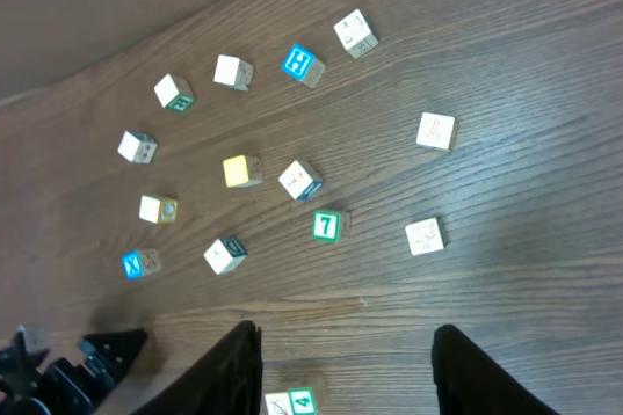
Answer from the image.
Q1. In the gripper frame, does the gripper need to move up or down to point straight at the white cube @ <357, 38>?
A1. Up.

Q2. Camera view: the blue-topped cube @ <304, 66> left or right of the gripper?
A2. Left.

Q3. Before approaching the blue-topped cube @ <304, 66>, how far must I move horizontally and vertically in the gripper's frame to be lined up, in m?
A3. Left 0.057 m; up 0.040 m.

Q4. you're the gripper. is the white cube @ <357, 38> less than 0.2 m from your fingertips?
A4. No.

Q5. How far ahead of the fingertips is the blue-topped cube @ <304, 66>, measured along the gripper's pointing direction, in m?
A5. 0.343 m.

